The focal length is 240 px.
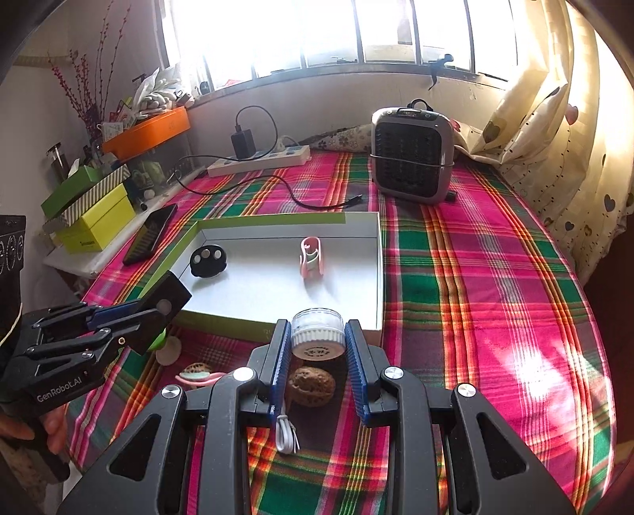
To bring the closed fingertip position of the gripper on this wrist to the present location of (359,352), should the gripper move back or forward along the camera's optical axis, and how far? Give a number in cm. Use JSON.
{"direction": "back", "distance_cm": 3.8}

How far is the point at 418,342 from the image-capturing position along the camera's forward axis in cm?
17.8

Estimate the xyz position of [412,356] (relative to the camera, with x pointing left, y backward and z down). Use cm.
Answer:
(-7.6, -17.0, 7.1)

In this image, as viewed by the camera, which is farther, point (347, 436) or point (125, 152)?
point (125, 152)

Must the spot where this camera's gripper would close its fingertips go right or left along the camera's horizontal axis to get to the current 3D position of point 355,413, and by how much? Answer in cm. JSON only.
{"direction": "right", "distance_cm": 2.7}

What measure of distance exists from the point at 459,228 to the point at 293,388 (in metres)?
0.270

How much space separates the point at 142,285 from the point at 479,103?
77.1 cm

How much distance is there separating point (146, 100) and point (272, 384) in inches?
27.21

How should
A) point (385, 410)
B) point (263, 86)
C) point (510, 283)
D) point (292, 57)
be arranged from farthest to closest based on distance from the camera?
1. point (263, 86)
2. point (292, 57)
3. point (510, 283)
4. point (385, 410)

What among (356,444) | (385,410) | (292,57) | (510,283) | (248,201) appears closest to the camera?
(385,410)

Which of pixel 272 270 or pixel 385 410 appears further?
pixel 272 270

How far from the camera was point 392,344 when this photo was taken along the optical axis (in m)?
0.181

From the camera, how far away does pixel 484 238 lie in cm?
25.2

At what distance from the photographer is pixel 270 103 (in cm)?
52.3

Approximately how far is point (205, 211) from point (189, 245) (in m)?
0.137

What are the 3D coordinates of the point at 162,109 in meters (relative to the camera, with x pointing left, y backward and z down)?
(0.386, -0.430, -0.396)

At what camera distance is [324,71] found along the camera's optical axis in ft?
1.463

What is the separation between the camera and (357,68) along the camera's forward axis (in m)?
0.424

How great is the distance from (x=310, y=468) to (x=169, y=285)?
16.1 cm

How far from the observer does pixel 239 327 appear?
0.606ft

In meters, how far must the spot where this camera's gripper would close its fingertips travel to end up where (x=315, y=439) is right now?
0.082

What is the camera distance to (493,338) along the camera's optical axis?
0.162m

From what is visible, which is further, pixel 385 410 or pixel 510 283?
pixel 510 283

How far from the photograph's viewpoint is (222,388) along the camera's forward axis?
6.9cm

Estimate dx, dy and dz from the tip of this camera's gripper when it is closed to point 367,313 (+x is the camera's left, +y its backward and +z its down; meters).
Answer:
(-0.044, -0.075, 0.005)

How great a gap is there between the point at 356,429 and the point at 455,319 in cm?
12.4

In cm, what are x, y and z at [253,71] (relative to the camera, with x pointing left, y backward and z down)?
(16.1, -47.5, -51.0)
